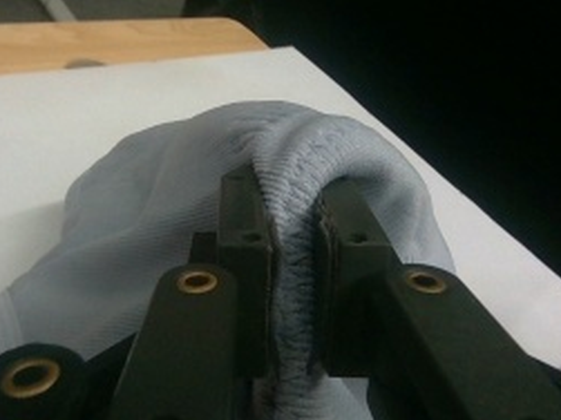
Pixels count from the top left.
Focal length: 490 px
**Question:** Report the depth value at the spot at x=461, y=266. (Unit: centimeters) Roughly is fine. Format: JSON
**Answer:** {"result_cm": 41}

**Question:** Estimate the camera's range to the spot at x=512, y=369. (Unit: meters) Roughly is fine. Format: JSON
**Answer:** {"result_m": 0.06}

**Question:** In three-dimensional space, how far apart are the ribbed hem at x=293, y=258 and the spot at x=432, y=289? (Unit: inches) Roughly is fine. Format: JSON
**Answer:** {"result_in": 1}

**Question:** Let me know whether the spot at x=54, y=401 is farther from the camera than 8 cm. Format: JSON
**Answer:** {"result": false}

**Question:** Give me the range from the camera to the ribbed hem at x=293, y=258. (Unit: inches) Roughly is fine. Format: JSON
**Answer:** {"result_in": 4}

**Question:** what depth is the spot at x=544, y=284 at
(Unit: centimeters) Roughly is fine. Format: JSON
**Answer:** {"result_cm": 44}

